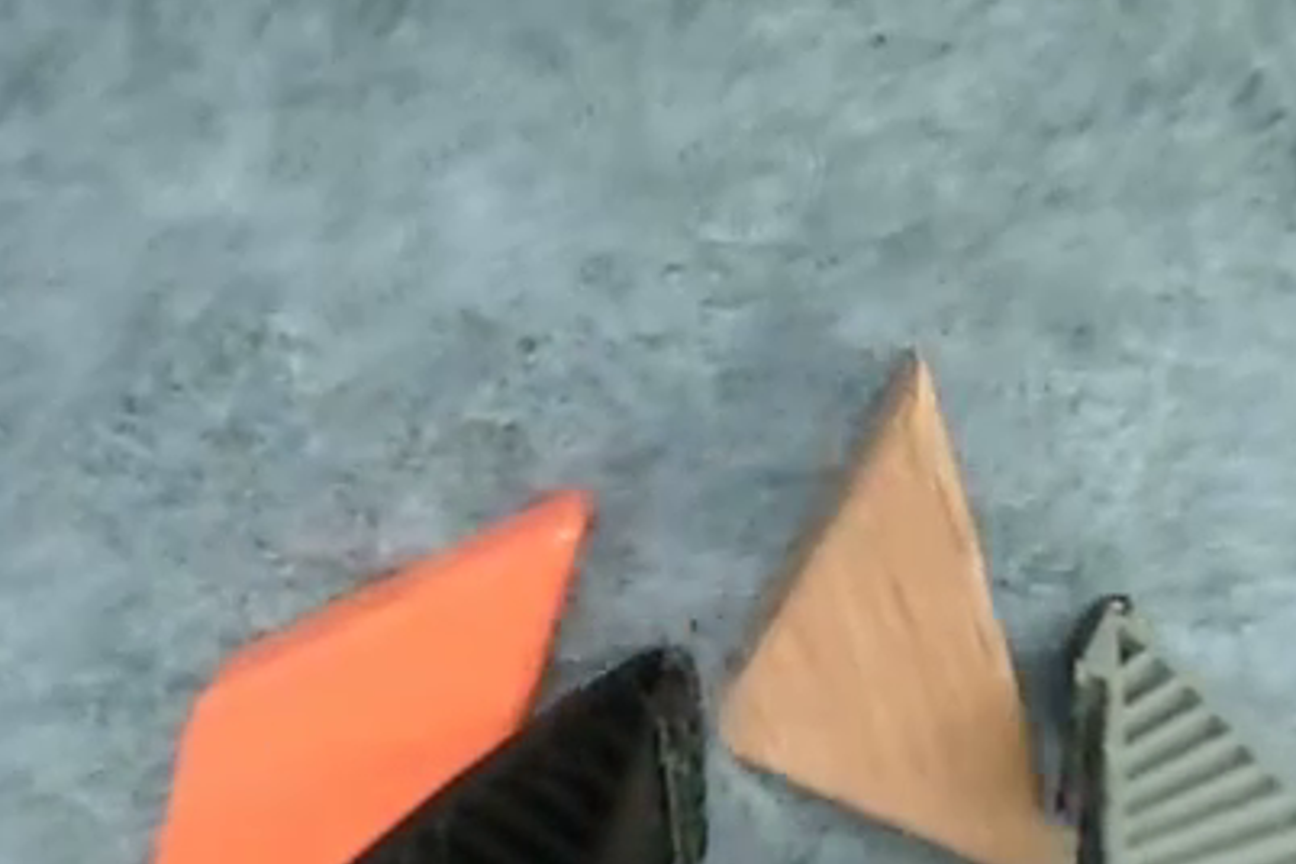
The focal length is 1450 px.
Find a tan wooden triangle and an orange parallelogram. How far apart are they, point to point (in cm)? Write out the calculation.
Tan wooden triangle: pixel (868, 627), depth ~ 11.5 cm
Orange parallelogram: pixel (353, 736), depth ~ 11.5 cm
Offset in the image plane ~ 4.2 cm
Depth offset = 11.5 - 11.5 = 0.0 cm
Total distance = sqrt(offset in the image plane**2 + depth offset**2) = sqrt(4.2**2 + 0.0**2) = 4.2 cm
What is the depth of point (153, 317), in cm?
11.2
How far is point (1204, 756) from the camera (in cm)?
10.3
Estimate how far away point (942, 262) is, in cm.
11.1
